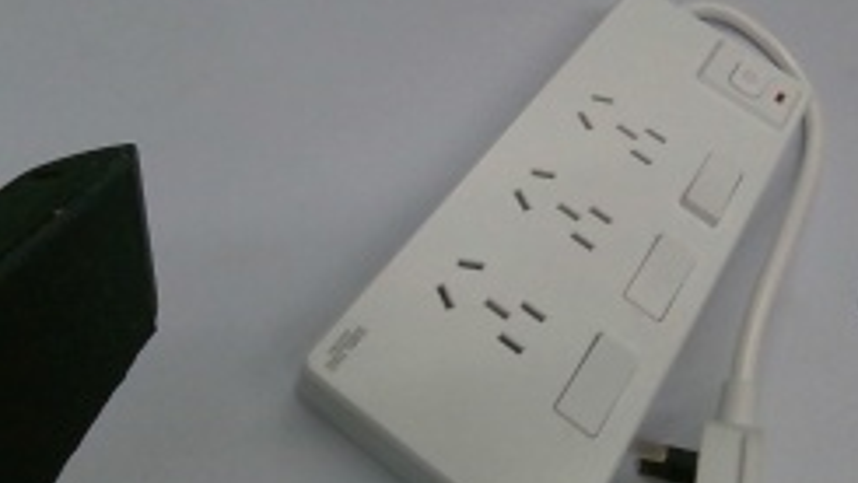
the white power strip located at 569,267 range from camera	23.8 cm
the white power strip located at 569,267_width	8.4 cm
